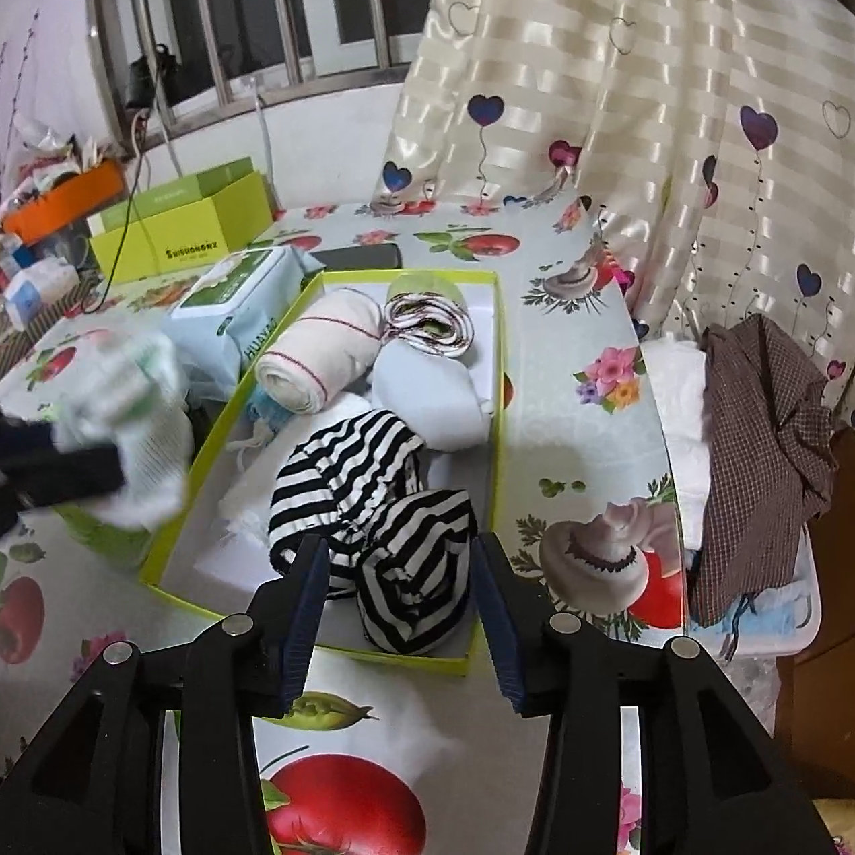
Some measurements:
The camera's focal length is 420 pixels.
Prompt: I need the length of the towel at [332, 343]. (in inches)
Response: 3.1 inches.

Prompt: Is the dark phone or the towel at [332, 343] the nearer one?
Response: The towel.

